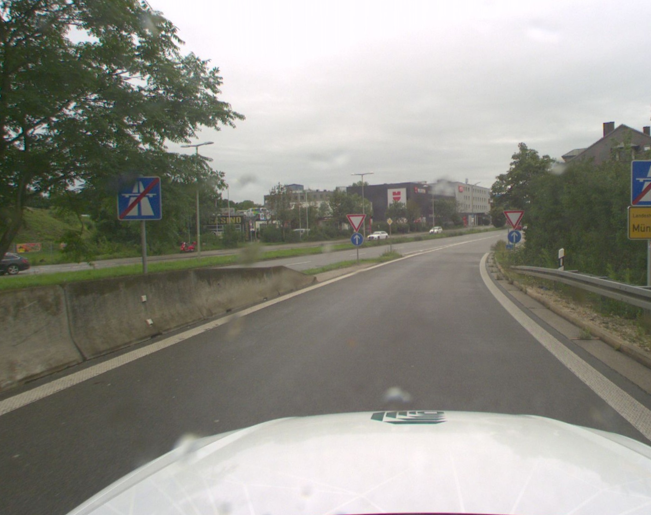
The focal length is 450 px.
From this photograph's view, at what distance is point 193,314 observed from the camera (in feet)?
29.3

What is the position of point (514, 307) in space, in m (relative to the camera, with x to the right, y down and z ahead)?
(4.37, 1.14, 9.75)

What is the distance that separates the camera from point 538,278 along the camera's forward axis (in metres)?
14.1

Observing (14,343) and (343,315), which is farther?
(343,315)

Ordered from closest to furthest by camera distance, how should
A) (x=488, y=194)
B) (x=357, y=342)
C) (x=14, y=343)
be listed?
1. (x=14, y=343)
2. (x=357, y=342)
3. (x=488, y=194)

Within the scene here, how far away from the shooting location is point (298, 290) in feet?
45.5

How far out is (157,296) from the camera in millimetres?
8117

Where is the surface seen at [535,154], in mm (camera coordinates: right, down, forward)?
(11555, -5578, 22927)

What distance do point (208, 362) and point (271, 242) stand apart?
59.8m

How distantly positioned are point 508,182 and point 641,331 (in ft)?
63.2

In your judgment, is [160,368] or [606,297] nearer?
[160,368]

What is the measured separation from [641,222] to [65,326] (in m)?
9.17

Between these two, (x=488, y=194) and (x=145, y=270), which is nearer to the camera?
(x=488, y=194)

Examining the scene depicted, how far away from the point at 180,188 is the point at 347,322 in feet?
14.0

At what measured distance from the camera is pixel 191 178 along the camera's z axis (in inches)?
449

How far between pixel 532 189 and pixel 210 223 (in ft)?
171

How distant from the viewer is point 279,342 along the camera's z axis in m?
7.05

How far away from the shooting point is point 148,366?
6.31m

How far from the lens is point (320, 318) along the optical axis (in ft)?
29.6

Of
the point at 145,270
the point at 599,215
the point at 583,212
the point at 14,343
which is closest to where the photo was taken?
the point at 14,343

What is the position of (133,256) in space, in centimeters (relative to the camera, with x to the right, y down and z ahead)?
(-1835, -19, 4796)

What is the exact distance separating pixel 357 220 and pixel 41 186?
18.1m

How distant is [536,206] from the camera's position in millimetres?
19935
